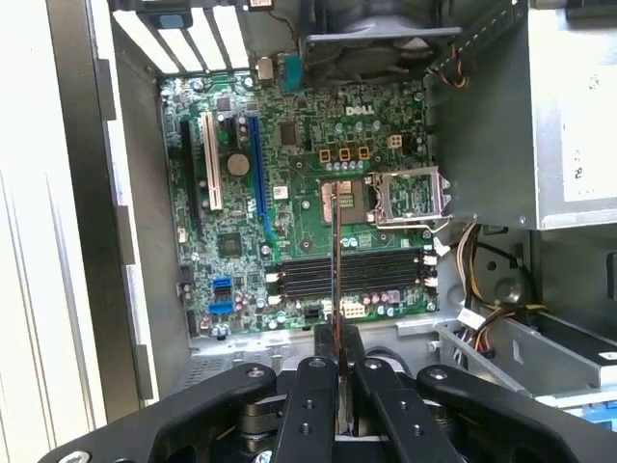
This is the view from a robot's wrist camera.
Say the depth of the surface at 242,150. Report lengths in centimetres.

35 cm.

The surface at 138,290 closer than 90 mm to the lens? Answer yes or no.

No.

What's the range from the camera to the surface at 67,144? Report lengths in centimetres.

19 cm.

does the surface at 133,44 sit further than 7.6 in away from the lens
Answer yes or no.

Yes.

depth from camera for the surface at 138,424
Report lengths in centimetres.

8 cm.

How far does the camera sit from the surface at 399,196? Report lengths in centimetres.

37 cm.

